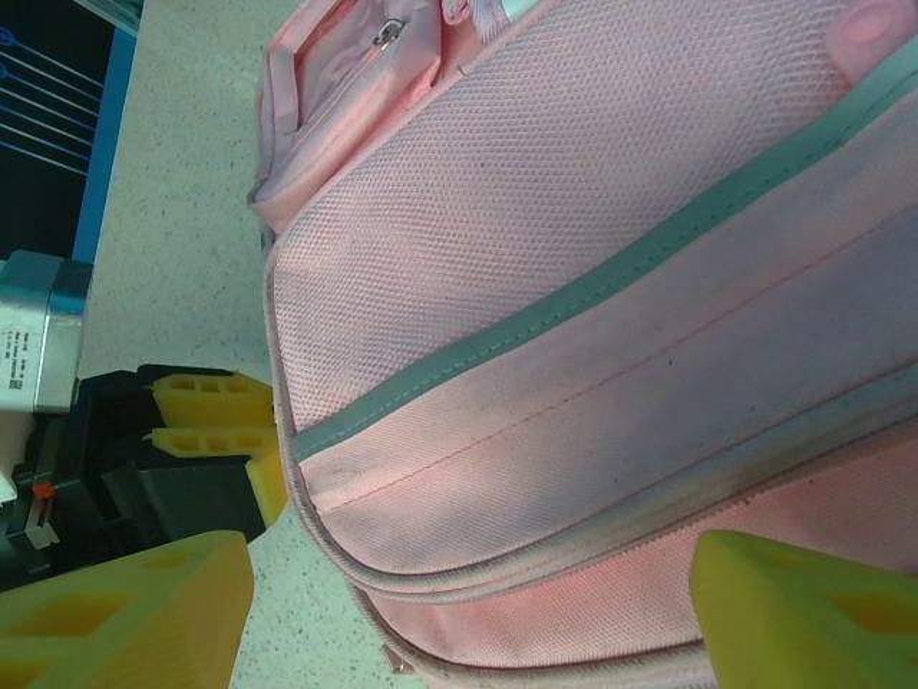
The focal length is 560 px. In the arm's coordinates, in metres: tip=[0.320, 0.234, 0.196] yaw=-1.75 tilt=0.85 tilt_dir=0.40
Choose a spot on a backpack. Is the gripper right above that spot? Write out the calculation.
Backpack: at (485, 348)
Going straight down, the gripper lands at: (575, 535)
Gap right in the image ≈ -0.024 m
Gap up in the image ≈ 0.048 m
Image right, in the arm's axes = (cos(yaw), sin(yaw)) = (cos(-1.75), sin(-1.75)) = (-0.178, -0.984)
Image up, in the arm's axes = (-sin(yaw), cos(yaw)) = (0.984, -0.178)
Move = gap right · image right + gap up · image up = -0.024 · (-0.178, -0.984) + 0.048 · (0.984, -0.178) = (0.052, 0.015) m
New position = tip + move = (0.320, 0.234) + (0.052, 0.015) = (0.372, 0.249) m
Distance to move = √(0.052² + 0.015²) = 0.054 m
Lined up (within 0.02 m)? 0.054 ≥ 0.02, so no
